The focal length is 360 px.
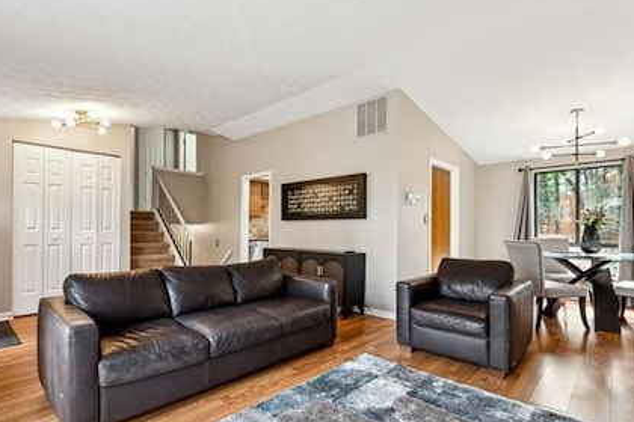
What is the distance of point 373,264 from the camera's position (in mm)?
4714

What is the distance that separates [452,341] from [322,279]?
127 cm

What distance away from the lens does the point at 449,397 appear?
2329 millimetres

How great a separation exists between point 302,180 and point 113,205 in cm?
284

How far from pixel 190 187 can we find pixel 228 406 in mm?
6325

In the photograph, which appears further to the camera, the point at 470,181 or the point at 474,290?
the point at 470,181

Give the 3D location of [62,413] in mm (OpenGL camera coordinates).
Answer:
(-1396, -1120, -1820)

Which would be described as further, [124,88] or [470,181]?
[470,181]

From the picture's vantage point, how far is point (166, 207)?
7.41 m

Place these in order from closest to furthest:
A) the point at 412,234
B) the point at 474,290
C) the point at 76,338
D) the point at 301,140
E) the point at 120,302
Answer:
the point at 76,338 → the point at 120,302 → the point at 474,290 → the point at 412,234 → the point at 301,140

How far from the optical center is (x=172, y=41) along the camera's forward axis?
113 inches

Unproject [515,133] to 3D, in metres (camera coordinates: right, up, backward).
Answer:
(2.96, 1.12, -5.56)

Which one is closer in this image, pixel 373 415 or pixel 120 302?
pixel 373 415

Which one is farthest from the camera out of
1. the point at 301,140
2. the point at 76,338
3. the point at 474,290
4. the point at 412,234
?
the point at 301,140

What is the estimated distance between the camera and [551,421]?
2046 millimetres

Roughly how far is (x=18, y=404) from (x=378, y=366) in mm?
2543

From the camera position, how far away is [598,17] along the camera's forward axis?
3207 millimetres

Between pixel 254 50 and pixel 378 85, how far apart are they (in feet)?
6.16

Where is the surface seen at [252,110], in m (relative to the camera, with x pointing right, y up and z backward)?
(-0.86, 1.30, -4.84)

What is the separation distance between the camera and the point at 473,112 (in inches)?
201

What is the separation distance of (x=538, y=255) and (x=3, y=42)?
516cm

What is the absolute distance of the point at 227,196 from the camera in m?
7.01

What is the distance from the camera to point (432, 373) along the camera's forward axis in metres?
2.76
